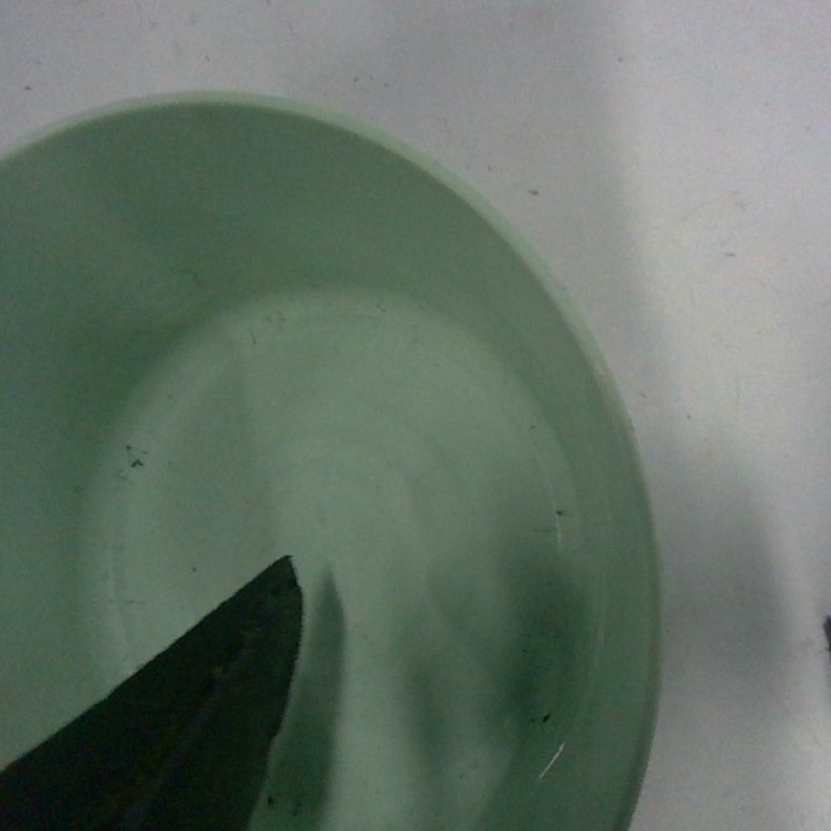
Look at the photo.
How far is the green bowl beyond where the jaws currently end, along the gripper axis, in centimetres?
Answer:
4.3 cm in the pointing direction.
How far is the green bowl displaced sideways from the gripper fingers, in centimetres?
Answer:
For the green bowl: 6.0 cm to the left.
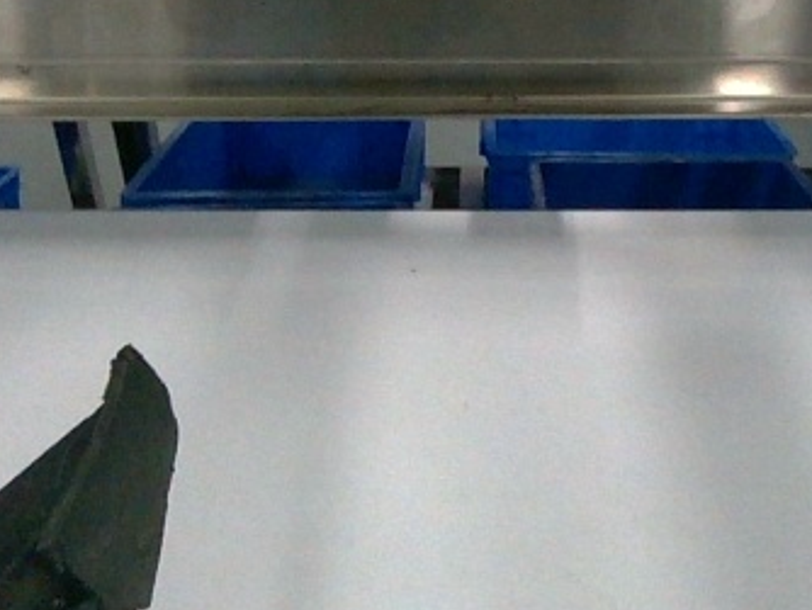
How far is the shiny stainless-steel rail located at (448, 49) beyond where the jaws currently end, along the gripper axis, in centimetres?
Answer:
40.9 cm in the pointing direction.
How far is the shiny stainless-steel rail located at (448, 49) displaced sideways from the gripper fingers, in centimetres?
Answer:
For the shiny stainless-steel rail located at (448, 49): 3.5 cm to the left.
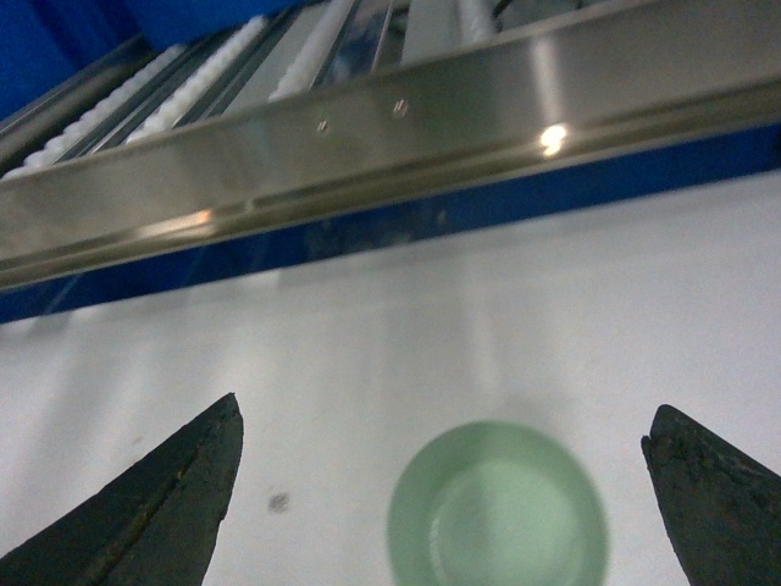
How far is the green bowl beyond where the jaws currently end, along the gripper axis, in centimetres?
Answer:
13.0 cm in the pointing direction.
How far is the shiny stainless-steel rail located at (608, 79) displaced sideways from the gripper fingers, in centimetres?
Answer:
For the shiny stainless-steel rail located at (608, 79): 12.1 cm to the right.
